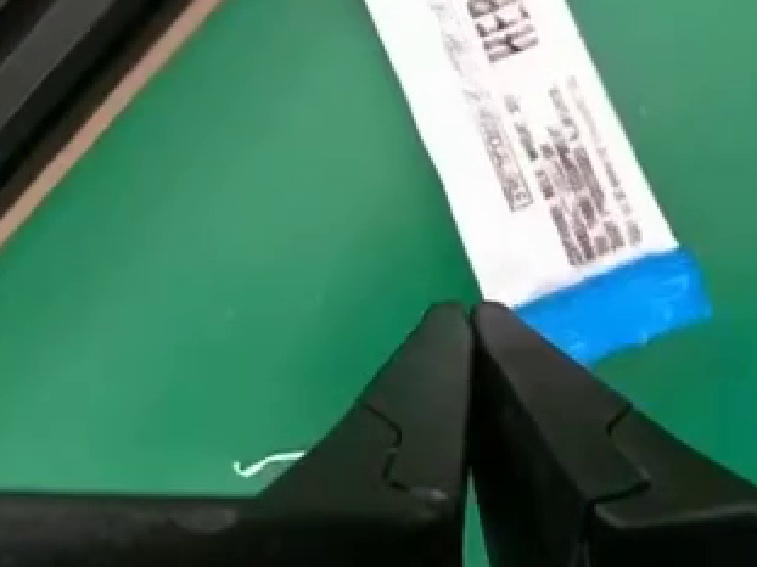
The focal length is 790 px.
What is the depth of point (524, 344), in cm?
8.9
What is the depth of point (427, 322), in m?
0.096
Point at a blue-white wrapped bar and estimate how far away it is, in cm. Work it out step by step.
Location: (505, 88)
Endpoints: (409, 110), (582, 37)
Size in pixels = √((582 - 409)² + (110 - 37)²) = 188 px
True size ≈ 3.0 cm
Depth = focal length × true size / size in pixels = 790 × 3.0 / 188 = 12.6 cm
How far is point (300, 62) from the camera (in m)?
0.132
